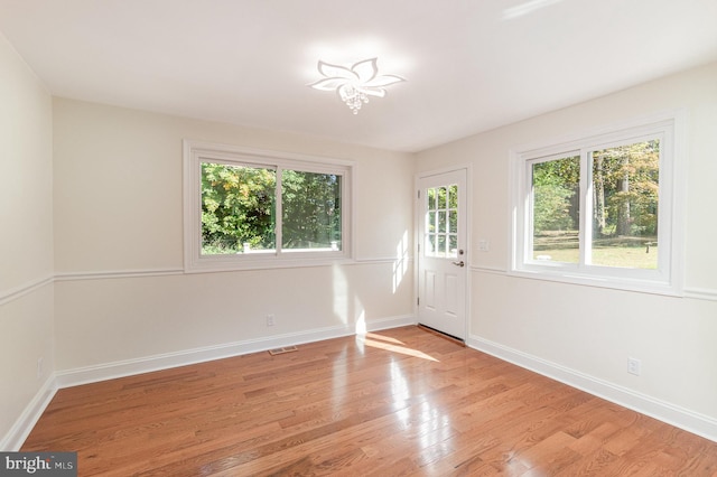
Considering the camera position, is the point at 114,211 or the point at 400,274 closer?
the point at 114,211

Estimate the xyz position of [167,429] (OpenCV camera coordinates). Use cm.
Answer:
(-127, 127, 217)

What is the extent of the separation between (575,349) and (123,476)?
329 cm

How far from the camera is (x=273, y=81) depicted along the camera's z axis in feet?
7.85

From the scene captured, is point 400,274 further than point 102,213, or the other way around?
point 400,274

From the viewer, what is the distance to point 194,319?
10.6 feet

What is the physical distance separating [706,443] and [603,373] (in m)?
0.65

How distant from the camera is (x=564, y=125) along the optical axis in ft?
9.43

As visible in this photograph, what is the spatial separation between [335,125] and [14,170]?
8.08 feet

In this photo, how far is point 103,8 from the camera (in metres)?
1.61

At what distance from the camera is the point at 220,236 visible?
11.1 feet

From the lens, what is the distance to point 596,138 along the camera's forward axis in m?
2.70

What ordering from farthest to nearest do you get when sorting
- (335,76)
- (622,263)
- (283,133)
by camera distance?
1. (283,133)
2. (622,263)
3. (335,76)

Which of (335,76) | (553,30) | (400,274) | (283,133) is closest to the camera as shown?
(553,30)

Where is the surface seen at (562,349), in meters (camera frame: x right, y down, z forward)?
(1.80, 0.98, 2.88)

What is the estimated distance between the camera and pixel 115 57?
2.07 meters

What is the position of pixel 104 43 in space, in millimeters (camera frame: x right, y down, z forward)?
(-1480, -1140, 1905)

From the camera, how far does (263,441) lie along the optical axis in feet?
6.72

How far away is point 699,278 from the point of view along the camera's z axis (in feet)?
7.02

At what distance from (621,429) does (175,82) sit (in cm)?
395

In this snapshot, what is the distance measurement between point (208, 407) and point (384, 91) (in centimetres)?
273

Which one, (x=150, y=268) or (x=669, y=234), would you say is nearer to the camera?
(x=669, y=234)

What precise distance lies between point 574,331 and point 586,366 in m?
0.28
